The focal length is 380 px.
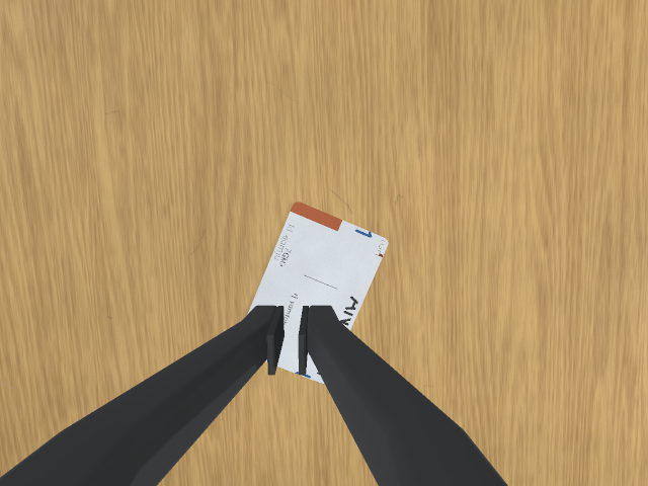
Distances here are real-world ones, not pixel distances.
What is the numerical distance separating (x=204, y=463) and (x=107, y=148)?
0.574ft

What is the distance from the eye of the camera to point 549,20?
191 mm

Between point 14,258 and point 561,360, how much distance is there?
0.296 m

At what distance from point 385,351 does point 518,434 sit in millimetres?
92

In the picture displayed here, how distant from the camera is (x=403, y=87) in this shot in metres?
0.191

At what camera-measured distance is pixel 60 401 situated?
0.201 metres

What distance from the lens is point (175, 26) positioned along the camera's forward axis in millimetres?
184

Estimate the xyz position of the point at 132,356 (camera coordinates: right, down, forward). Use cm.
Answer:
(-10.2, 6.0, 20.0)

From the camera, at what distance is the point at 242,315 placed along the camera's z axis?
200 mm

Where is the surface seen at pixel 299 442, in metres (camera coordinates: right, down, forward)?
(-0.014, 0.111, 0.209)

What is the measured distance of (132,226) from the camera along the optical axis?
0.193m

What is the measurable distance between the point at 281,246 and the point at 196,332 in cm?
6.5

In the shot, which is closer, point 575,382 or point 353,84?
point 353,84

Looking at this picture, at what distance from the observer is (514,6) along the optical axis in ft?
0.621

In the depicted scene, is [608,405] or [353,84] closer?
[353,84]

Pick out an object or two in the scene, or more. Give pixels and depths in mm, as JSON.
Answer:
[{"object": "card", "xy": [318, 273], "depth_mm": 199}]

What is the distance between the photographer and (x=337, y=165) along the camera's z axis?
0.637 ft

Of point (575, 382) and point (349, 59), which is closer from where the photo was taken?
point (349, 59)
